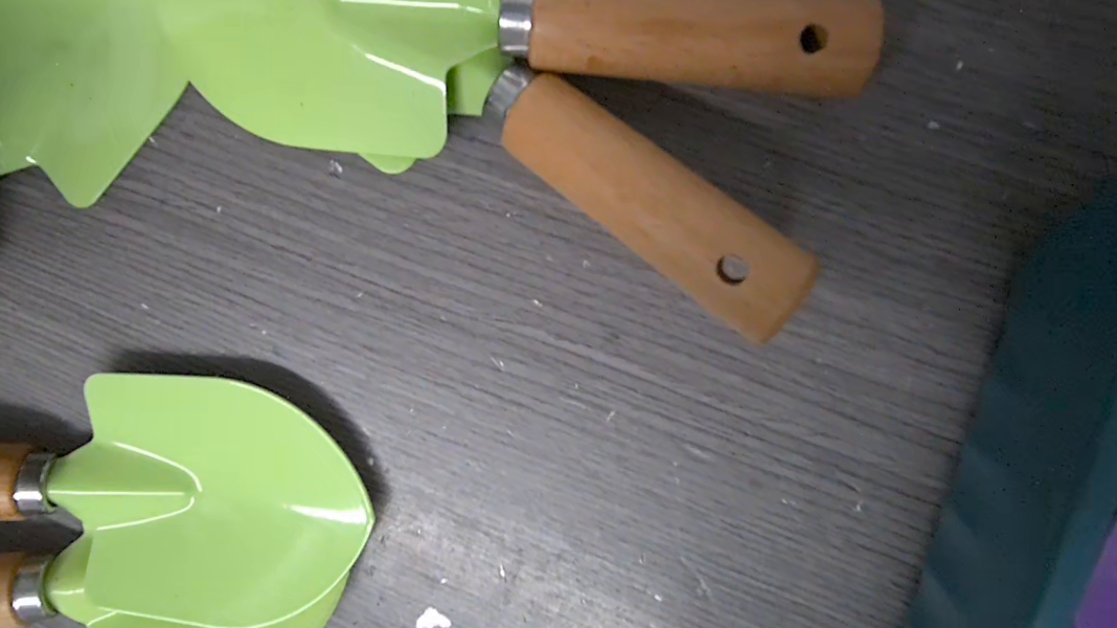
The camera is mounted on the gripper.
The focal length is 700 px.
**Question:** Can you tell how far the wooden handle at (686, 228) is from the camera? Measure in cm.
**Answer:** 15.8 centimeters

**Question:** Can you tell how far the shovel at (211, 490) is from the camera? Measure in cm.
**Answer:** 22.0 centimeters

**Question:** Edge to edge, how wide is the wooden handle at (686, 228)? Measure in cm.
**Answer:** 2.1 centimeters

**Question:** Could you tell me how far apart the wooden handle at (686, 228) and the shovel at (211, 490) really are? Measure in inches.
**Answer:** 6.3 inches

